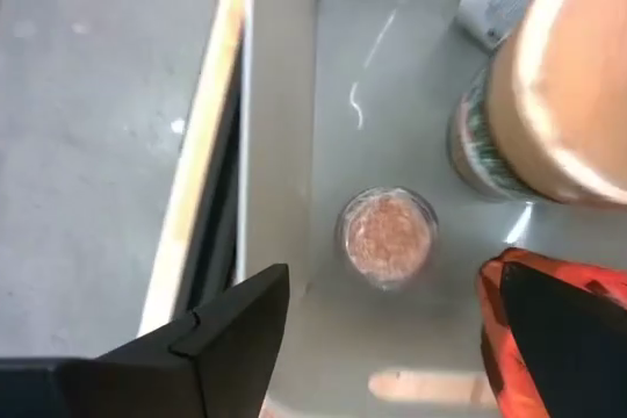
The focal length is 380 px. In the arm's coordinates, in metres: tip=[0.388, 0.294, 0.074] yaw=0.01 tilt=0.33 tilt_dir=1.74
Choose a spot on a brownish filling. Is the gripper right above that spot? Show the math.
Brownish filling: at (387, 236)
Going straight down, the gripper lands at: (392, 246)
Error right in the picture ≈ -0.002 m
Error up in the picture ≈ 0.005 m
Picture right, in the arm's axes = (cos(yaw), sin(yaw)) = (cos(0.01), sin(0.01)) = (1.000, 0.010)
Picture up, in the arm's axes = (-sin(yaw), cos(yaw)) = (-0.010, 1.000)
Move = error right × picture right + error up × picture up = -0.002 × (1.000, 0.010) + 0.005 × (-0.010, 1.000) = (-0.002, 0.005) m
New position = tip + move = (0.388, 0.294) + (-0.002, 0.005) = (0.386, 0.299) m
Distance to move = √((-0.002)² + 0.005²) = 0.005 m
Lined up (within 0.02 m)? 0.005 < 0.02, so yes
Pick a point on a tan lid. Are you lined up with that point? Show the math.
Tan lid: at (602, 105)
Going straight down, the gripper lands at: (392, 246)
Error right in the picture ≈ 0.039 m
Error up in the picture ≈ 0.041 m
Picture right, in the arm's axes = (cos(yaw), sin(yaw)) = (cos(0.01), sin(0.01)) = (1.000, 0.010)
Picture up, in the arm's axes = (-sin(yaw), cos(yaw)) = (-0.010, 1.000)
Move = error right × picture right + error up × picture up = 0.039 × (1.000, 0.010) + 0.041 × (-0.010, 1.000) = (0.039, 0.041) m
New position = tip + move = (0.388, 0.294) + (0.039, 0.041) = (0.427, 0.335) m
Distance to move = √(0.039² + 0.041²) = 0.057 m
Lined up (within 0.02 m)? 0.057 ≥ 0.02, so no
